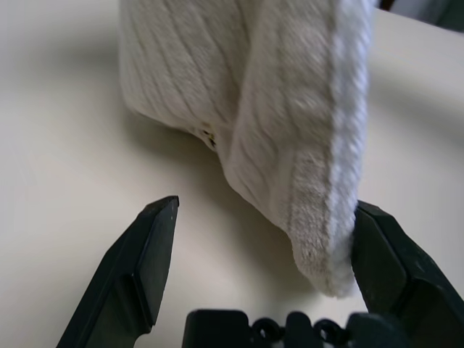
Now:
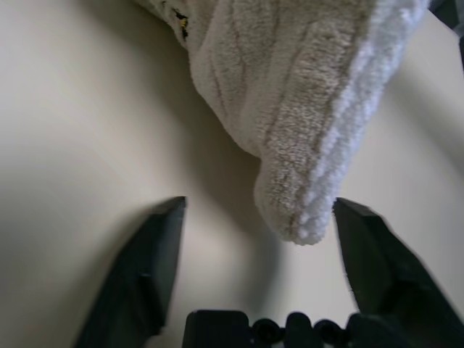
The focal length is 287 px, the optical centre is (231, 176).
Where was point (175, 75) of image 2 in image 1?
[207, 171]
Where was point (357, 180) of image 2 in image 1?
[394, 212]
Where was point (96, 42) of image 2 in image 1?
[145, 164]
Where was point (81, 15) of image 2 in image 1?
[132, 147]
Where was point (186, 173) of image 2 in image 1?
[233, 250]
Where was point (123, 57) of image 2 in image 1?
[167, 169]
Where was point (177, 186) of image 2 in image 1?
[227, 263]
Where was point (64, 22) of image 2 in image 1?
[122, 157]
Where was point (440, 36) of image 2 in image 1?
[450, 42]
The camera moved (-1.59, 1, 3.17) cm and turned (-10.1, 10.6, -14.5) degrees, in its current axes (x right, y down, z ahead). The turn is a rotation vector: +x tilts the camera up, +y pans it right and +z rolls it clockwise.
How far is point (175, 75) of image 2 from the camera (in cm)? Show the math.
In image 1: (207, 171)
Lens distortion: small
Without the rotation = (207, 171) rotated by (10.1, -10.6, 14.5) degrees = (160, 106)
Shift in y = 106 − 75 = 31 px
Pixels from centre = 106 − 176 = -70 px
Depth = (focal length × move down − pixels from centre × move ahead) / shift = (287 × 1 − (-70) × 3.17) / 31 = (287 − (-221.9)) / 31 = 508.9 / 31 = 16.4 cm
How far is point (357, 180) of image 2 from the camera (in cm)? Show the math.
In image 1: (394, 212)
Lens distortion: small
Without the rotation = (394, 212) rotated by (10.1, -10.6, 14.5) degrees = (322, 190)
Shift in x = 322 − 357 = -35 px
Pixels from centre = 322 − 231 = 91 px
Depth = (focal length × move right − pixels from centre × move ahead) / shift = (287 × (-1.59) − 91 × 3.17) / (-35) = (-456.33 − 288.47) / (-35) = -744.8 / (-35) = 21.3 cm
